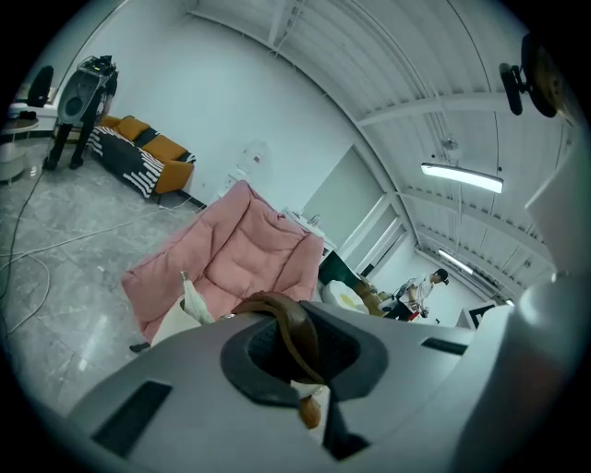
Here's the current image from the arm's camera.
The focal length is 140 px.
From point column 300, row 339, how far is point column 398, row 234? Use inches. 188.6 in
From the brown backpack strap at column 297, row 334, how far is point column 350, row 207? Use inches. 120.0 in
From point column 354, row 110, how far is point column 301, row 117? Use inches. 36.4 in
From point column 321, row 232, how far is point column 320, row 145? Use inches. 61.0 in
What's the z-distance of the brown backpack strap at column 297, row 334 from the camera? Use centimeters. 8.0 cm
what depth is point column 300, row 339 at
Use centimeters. 7.9 cm
